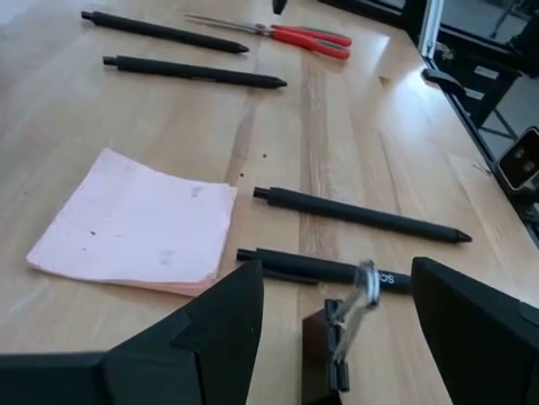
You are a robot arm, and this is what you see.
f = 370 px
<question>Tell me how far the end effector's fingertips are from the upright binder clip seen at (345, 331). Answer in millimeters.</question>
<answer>24</answer>
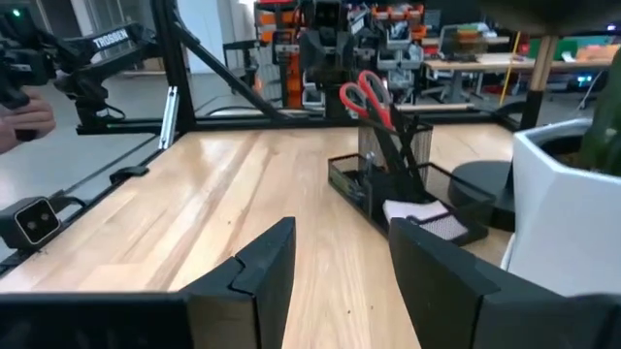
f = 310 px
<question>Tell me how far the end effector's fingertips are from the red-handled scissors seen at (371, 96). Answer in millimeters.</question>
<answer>369</answer>
